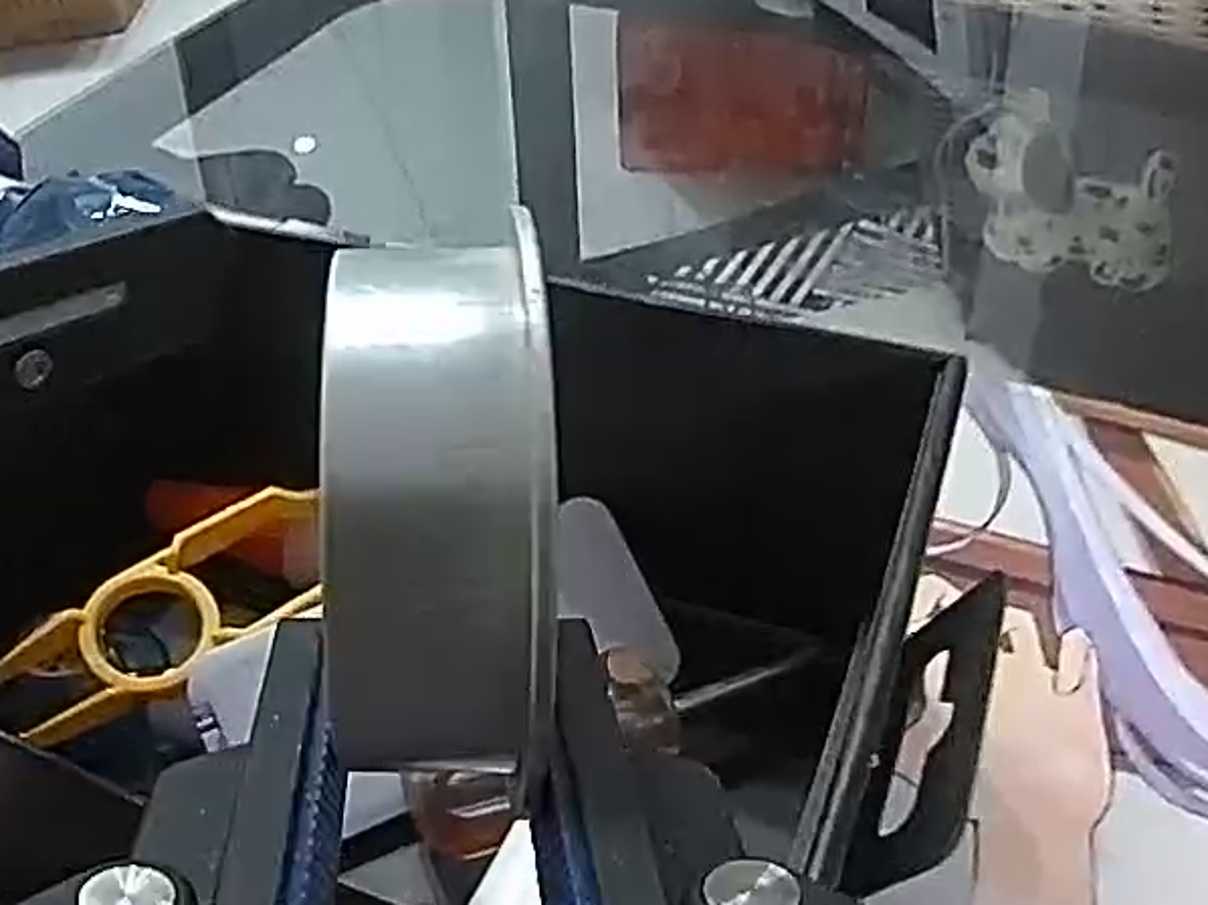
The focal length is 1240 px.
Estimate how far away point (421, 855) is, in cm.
20.0
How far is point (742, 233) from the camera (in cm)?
37.2
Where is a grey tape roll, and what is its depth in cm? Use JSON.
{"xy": [443, 429], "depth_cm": 9.1}
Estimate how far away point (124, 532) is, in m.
0.268
